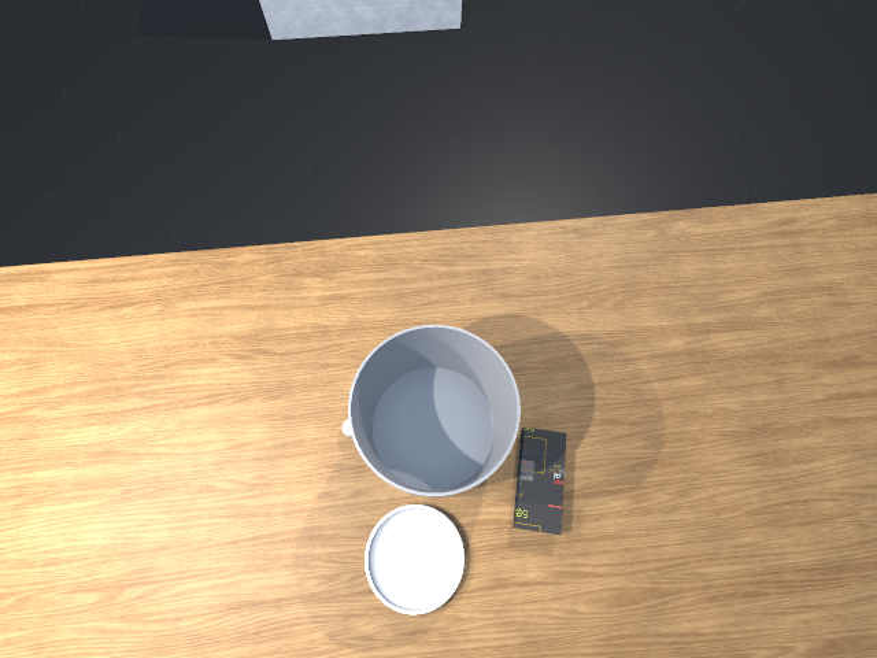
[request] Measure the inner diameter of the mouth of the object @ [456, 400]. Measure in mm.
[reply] About 204 mm.
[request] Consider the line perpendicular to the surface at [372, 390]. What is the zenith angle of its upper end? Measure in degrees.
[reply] About 86°.
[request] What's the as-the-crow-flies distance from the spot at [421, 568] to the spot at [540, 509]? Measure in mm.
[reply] About 186 mm.
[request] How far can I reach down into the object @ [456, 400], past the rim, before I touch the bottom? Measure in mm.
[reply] About 160 mm.
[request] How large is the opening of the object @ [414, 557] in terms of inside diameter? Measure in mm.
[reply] About 128 mm.
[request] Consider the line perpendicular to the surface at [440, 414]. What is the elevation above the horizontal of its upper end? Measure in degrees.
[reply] About 90°.
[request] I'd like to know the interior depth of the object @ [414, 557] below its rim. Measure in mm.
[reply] About 11 mm.
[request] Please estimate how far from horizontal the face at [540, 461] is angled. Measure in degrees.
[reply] About 0°.
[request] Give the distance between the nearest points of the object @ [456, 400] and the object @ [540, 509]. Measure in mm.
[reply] About 35 mm.
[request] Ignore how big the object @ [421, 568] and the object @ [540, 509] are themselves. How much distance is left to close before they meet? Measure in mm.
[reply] About 77 mm.
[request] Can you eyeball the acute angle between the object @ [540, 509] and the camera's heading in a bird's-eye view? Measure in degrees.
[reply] About 6°.
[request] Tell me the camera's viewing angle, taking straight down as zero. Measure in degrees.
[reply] About 21°.
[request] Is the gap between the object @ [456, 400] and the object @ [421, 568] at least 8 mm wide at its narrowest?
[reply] Yes.
